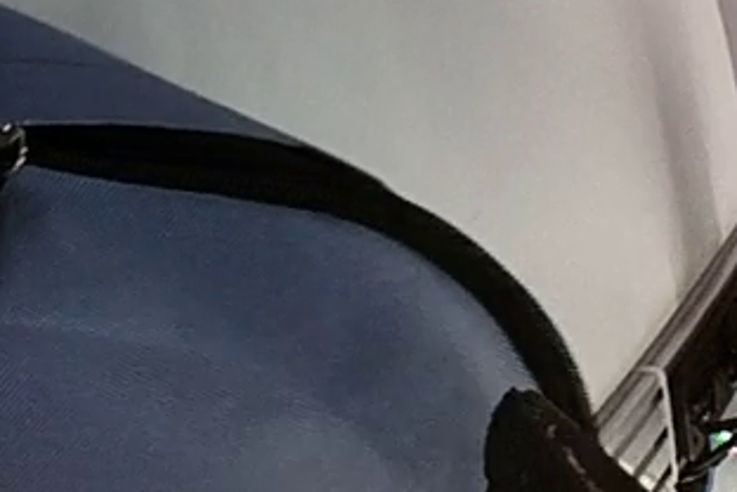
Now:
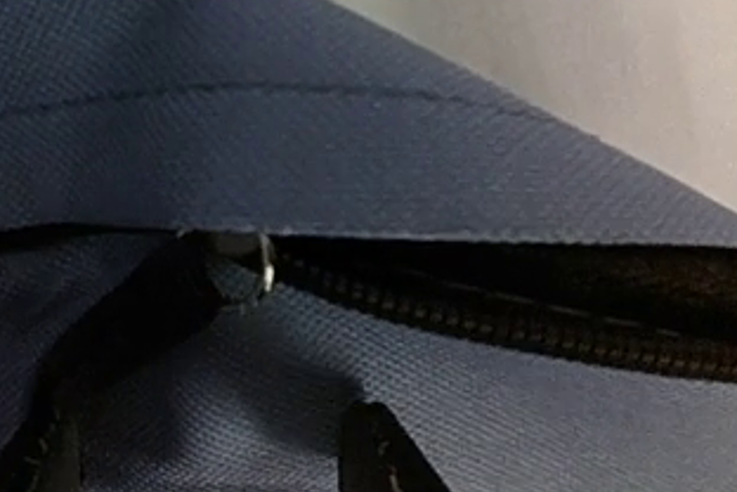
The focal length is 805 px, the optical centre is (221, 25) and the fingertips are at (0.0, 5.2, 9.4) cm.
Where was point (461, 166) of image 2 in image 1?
[109, 95]
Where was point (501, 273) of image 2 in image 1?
[135, 143]
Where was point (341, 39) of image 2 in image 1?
[57, 42]
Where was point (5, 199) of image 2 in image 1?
out of view
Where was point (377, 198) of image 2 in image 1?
[70, 107]
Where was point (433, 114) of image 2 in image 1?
[98, 73]
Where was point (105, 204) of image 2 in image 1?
out of view
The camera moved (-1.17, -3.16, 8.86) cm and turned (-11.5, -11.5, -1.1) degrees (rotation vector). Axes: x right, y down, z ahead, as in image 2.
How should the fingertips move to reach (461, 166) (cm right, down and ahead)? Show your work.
In image 1: (109, 95)
Lens distortion: small
With the camera's turn undone = (109, 95) rotated by (11.5, 11.5, 1.1) degrees = (272, -68)
Disparity in y = -68 - 166 = -234 px
Pixels from centre = -68 - 25 = -93 px
Depth = (focal length * move down - pixels from centre * move ahead) / disparity = (805 * (-3.16) - (-93) * 8.86) / (-234) = (-2543.8 - (-823.98)) / (-234) = -1719.82 / (-234) = 7.3 cm
Right of the camera = (x - centre x) * depth / focal length = (461 - 221) * 7.3 / 805 = 2.2 cm
Down from the camera = (y - centre y) * depth / focal length = (166 - 25) * 7.3 / 805 = 1.3 cm
From the fingertips = (right, down, depth) - fingertips = (2.2, 1.3, 7.3) - (0.0, 5.2, 9.4) = (2.2, -3.9, -2.1) cm
Between the fingers? no
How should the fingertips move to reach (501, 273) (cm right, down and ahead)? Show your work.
In image 1: (135, 143)
Lens distortion: significant, but it mostly cancels in the depth
With the camera's turn undone = (135, 143) rotated by (11.5, 11.5, 1.1) degrees = (297, -20)
Disparity in y = -20 - 273 = -293 px
Pixels from centre = -20 - 25 = -45 px
Depth = (focal length * move down - pixels from centre * move ahead) / disparity = (805 * (-3.16) - (-45) * 8.86) / (-293) = (-2543.8 - (-398.7)) / (-293) = -2145.1 / (-293) = 7.3 cm
Right of the camera ≈ 2.7 cm
Down from the camera ≈ 2.4 cm
From the fingertips = (right, down, depth) - fingertips = (2.7, 2.4, 7.3) - (0.0, 5.2, 9.4) = (2.7, -2.8, -2.1) cm
Between the fingers? no
